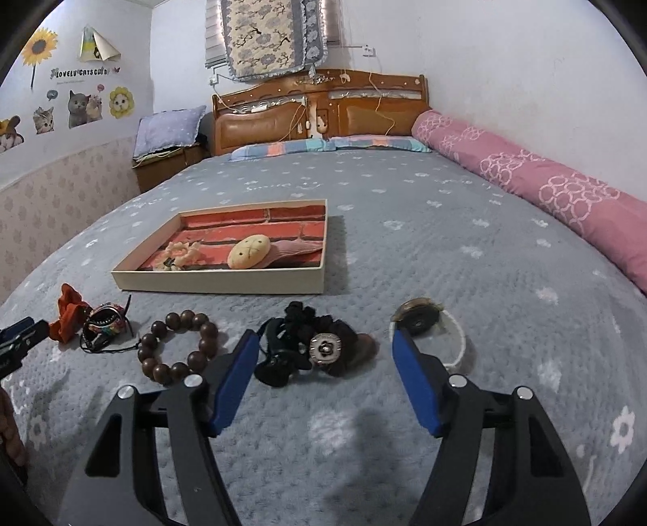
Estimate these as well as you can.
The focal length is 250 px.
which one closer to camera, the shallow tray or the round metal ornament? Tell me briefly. It looks like the round metal ornament is nearer.
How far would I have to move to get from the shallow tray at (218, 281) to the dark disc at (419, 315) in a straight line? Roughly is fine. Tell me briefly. Best guess: 22 centimetres.
